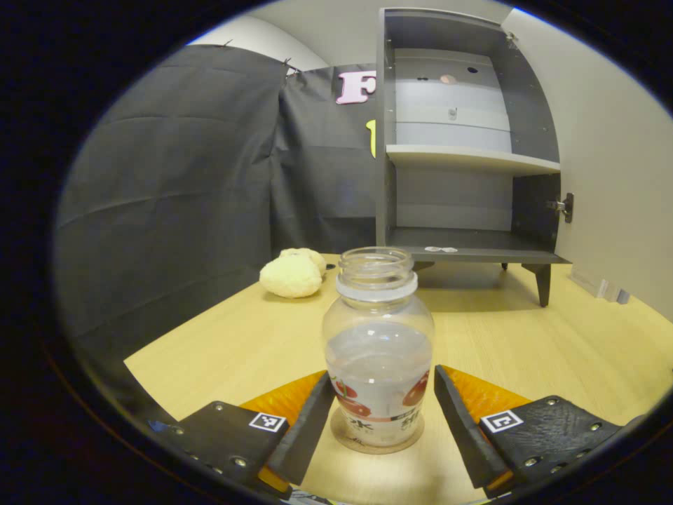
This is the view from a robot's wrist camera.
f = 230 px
Query: Give the depth of pixel (338,225) relative to the camera.
A. 2.205 m
B. 1.138 m
C. 0.587 m
Result: B
Query: Let me know the depth of pixel (260,302).
A. 0.549 m
B. 0.992 m
Result: A
Query: Pixel (554,162) from pixel (338,225), distance?
A. 0.980 m
B. 2.220 m
C. 1.475 m
Result: A
Query: Please report the distance between the lens and pixel (554,162).
A. 0.408 m
B. 0.248 m
C. 0.671 m
Result: B
Query: Going by depth from the camera, is pixel (287,92) the nearer one relative to pixel (390,186)?
A. Yes
B. No
Result: B
Query: Estimate the distance from the camera to pixel (563,300).
A. 0.227 m
B. 0.337 m
C. 0.499 m
D. 0.153 m
Result: B
Query: Pixel (231,330) closer than 0.8 m to the lens?
A. No
B. Yes
Result: B
